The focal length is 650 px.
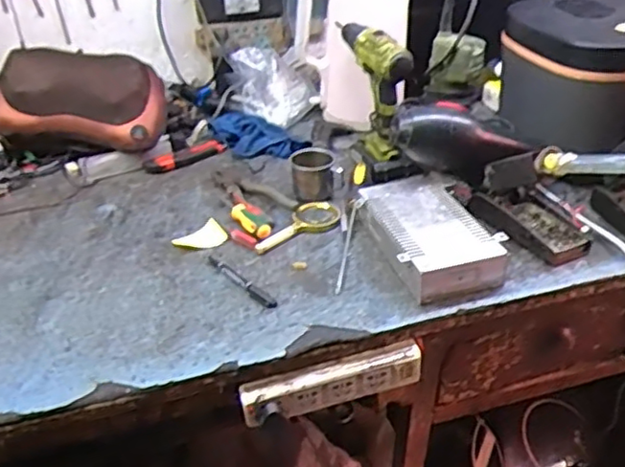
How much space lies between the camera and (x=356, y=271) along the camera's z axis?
863 millimetres

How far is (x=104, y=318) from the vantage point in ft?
2.60

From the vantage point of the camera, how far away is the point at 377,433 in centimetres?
123.1

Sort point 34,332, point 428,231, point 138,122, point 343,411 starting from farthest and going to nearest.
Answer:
point 343,411, point 138,122, point 428,231, point 34,332

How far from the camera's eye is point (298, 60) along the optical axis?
4.658ft

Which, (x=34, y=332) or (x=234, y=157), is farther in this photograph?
(x=234, y=157)

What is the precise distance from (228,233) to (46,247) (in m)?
0.26

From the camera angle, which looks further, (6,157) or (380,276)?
(6,157)

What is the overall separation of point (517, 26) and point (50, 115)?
0.77 meters

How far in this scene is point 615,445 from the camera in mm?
1382

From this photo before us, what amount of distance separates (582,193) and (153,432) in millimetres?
711

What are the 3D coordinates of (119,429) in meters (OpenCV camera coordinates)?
(-0.216, 0.220, 0.727)

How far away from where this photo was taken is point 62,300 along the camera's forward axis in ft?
2.70

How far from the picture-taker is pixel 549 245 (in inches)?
35.16

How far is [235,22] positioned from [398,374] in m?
0.82

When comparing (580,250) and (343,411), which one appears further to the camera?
(343,411)

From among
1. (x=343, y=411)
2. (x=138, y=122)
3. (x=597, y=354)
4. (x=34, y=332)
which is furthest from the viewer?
(x=343, y=411)

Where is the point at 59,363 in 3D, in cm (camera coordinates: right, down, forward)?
(-28.4, 14.6, 72.9)

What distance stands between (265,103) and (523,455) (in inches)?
37.06

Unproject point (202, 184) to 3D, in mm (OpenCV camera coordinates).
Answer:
(-185, -83, 1097)

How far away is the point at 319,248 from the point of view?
36.13 inches

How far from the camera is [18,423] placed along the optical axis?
0.67 metres

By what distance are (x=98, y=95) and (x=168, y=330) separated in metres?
0.48
